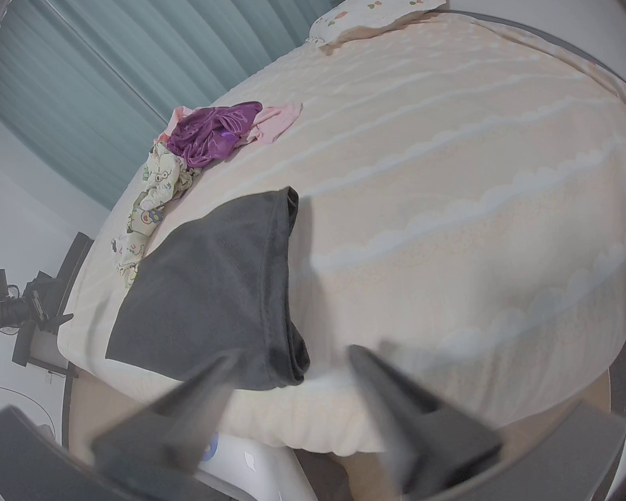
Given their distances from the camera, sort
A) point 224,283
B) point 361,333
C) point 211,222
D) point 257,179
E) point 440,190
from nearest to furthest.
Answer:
point 361,333, point 440,190, point 224,283, point 211,222, point 257,179

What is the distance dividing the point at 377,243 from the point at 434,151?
0.335 feet

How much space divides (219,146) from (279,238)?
269 millimetres

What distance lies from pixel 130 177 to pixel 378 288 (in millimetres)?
2617

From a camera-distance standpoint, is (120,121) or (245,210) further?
(120,121)

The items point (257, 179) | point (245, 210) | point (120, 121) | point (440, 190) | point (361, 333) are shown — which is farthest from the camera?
point (120, 121)

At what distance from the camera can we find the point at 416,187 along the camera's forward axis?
0.15m

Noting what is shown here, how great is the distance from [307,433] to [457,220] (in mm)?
167

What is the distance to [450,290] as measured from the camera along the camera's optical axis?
0.349 ft

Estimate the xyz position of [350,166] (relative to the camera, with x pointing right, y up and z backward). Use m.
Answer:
(0.038, 0.081, -0.192)

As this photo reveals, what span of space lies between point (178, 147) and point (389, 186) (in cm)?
42.4

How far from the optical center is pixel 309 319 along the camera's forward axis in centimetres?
13.6

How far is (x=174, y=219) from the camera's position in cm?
33.0

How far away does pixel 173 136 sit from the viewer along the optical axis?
335mm

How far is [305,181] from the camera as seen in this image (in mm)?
211

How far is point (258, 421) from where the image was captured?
11.8cm

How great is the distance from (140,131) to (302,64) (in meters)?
1.74

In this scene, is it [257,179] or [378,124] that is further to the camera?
[257,179]

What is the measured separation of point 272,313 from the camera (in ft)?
0.43

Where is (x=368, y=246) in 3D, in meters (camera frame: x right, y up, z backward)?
(0.039, 0.003, -0.143)

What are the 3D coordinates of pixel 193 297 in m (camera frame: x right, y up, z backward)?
(-0.118, -0.047, -0.180)

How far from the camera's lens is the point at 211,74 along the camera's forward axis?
3.535ft

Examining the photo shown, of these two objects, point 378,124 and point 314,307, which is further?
point 378,124
